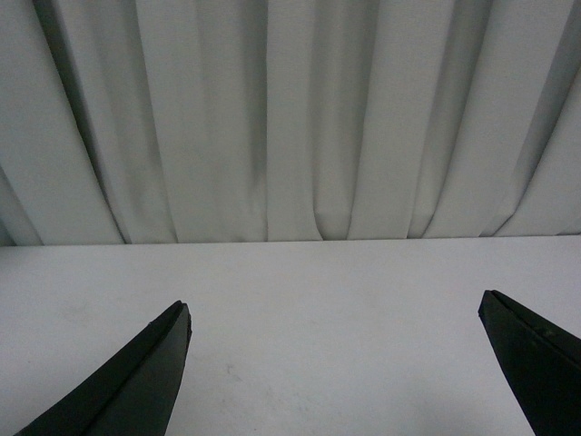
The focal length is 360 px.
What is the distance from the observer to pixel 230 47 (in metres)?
0.401

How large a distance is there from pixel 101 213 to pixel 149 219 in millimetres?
70

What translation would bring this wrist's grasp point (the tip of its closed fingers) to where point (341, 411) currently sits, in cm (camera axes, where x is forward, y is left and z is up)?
(24.2, -4.1, -15.8)

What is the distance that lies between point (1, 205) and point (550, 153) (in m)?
0.782

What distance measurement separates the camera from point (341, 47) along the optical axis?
41.0 centimetres

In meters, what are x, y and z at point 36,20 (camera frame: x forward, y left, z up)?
(0.399, 0.283, 0.225)

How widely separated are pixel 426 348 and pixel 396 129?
0.854 feet

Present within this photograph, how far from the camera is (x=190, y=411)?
34.5 cm

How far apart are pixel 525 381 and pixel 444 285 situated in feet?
1.449

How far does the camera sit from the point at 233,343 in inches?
16.31

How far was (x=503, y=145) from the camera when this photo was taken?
46.2 cm

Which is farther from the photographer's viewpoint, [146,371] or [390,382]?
[390,382]

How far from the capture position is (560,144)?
0.462m

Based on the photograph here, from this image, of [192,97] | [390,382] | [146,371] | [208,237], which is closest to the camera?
[146,371]

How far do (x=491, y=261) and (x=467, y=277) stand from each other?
61 millimetres

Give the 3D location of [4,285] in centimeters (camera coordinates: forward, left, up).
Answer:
(51.0, 40.7, -9.0)

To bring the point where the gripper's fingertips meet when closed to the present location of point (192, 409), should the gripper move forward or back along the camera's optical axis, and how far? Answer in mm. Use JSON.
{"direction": "forward", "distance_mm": 247}

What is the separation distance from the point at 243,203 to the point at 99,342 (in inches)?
9.96

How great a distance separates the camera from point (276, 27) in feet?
1.219

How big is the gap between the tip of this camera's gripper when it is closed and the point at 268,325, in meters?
0.354

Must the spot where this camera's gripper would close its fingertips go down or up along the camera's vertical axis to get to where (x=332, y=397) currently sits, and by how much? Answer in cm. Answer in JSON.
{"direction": "down", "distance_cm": 15.1}

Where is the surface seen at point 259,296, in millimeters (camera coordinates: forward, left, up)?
(483, 42, -99)

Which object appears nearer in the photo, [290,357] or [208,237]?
[290,357]

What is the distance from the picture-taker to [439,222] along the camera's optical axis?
56.1 cm

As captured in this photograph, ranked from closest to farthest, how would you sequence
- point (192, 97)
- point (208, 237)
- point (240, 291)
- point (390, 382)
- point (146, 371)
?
point (146, 371) < point (390, 382) < point (192, 97) < point (240, 291) < point (208, 237)

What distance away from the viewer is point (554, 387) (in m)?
0.076
